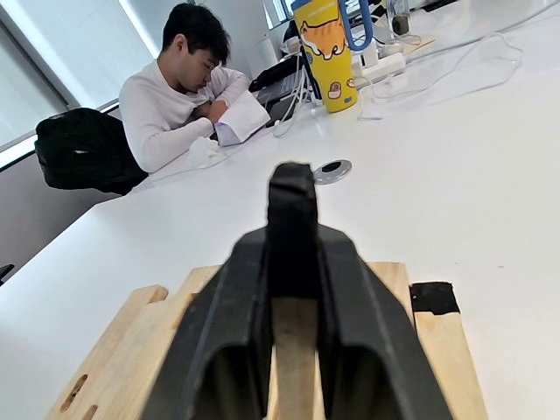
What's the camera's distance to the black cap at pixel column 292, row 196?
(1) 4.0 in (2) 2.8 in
(2) 2.8 in
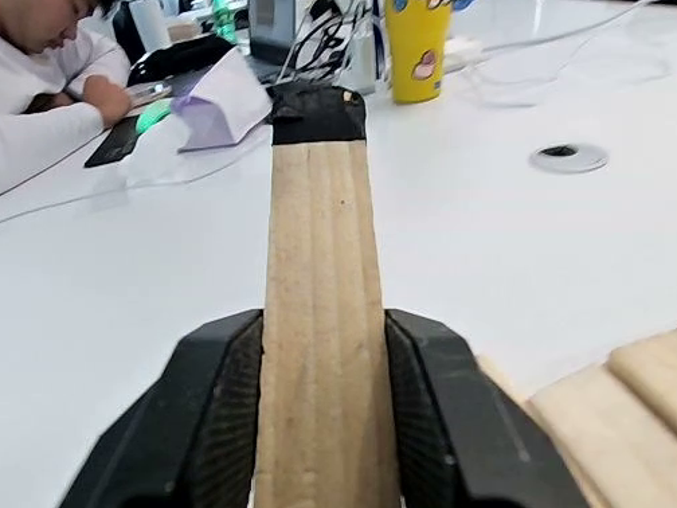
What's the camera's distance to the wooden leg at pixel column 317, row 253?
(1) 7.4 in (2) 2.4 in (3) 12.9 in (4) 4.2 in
(4) 4.2 in
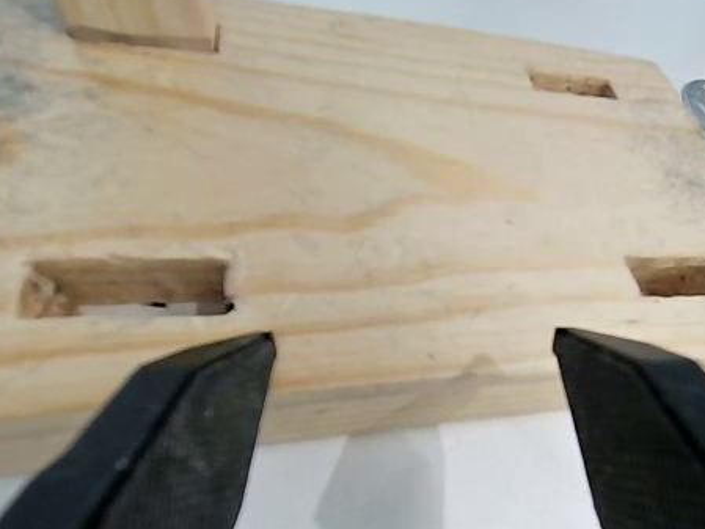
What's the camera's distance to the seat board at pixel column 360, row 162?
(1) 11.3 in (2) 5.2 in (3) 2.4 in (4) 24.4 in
(2) 5.2 in
